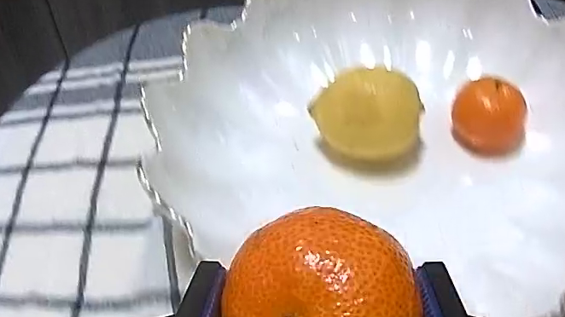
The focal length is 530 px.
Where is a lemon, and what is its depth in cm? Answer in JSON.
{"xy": [367, 113], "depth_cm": 28.4}
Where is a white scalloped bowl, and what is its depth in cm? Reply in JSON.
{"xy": [241, 152], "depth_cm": 31.8}
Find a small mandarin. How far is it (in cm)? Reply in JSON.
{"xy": [489, 115], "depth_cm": 30.0}
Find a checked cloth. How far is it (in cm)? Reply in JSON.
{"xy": [54, 245], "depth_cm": 28.6}
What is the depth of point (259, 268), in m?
0.105
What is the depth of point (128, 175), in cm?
32.6
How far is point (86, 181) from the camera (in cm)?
32.4
